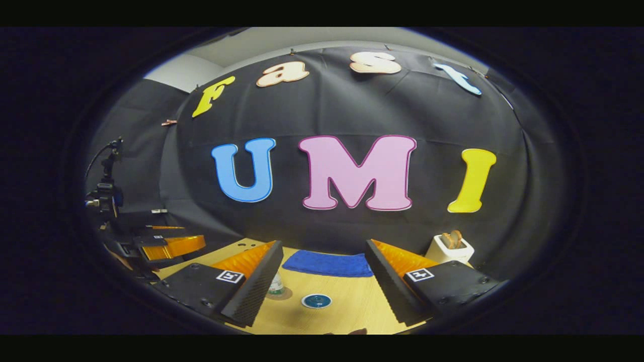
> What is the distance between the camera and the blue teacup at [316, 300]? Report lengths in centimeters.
About 37.6 centimeters from the camera.
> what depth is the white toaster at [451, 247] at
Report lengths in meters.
Around 0.391 meters.
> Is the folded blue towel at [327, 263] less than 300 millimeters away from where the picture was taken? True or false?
false
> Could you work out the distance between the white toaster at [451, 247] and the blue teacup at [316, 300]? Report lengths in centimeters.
About 50.2 centimeters.
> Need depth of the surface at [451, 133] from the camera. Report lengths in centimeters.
Depth: 42.0 centimeters.
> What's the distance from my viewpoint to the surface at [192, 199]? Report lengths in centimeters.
I'd say 71.0 centimeters.
